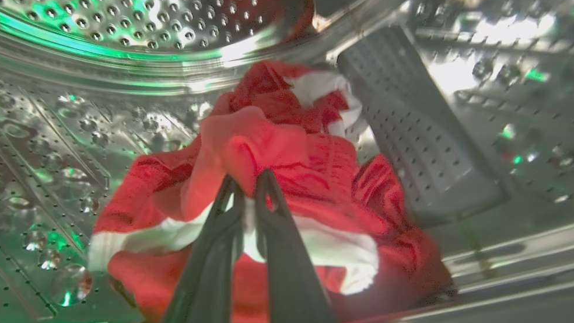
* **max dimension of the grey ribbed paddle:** 184 mm
